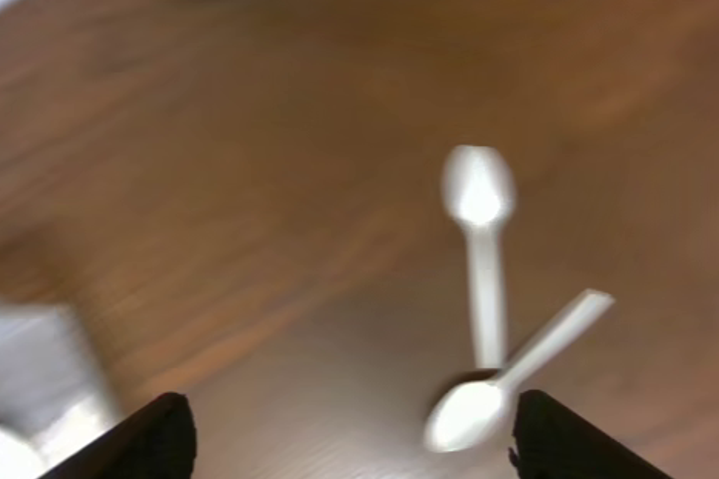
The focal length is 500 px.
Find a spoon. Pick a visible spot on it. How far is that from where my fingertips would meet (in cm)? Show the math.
Where the fingertips would meet: at (344, 432), depth: about 9.5 cm
Spoon: at (470, 410), depth: about 37.4 cm
Forward = object depth - fingertip depth = 37.4 - 9.5 = 27.9 cm
Right of the fingertips: about 9.4 cm
Down from the fingertips: about 8.7 cm
Distance = sqrt(forward^2 + right^2 + down^2) = sqrt(27.9^2 + 9.4^2 + 8.7^2) = 30.7 cm
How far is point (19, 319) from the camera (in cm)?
39.4
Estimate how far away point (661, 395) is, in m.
0.37
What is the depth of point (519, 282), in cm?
37.8
